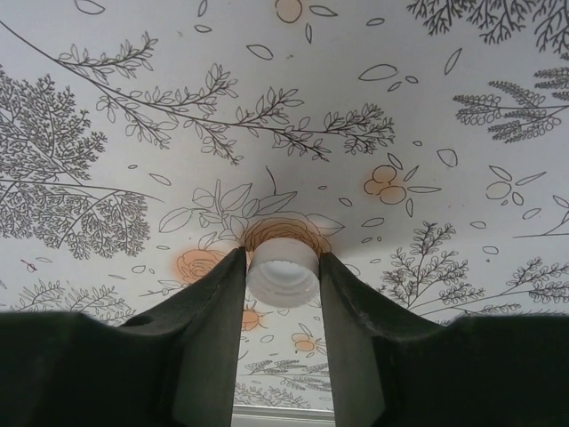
Q: How far do the arm's fingertips sit from the small white ribbed bottle cap? Use m.
A: 0.006 m.
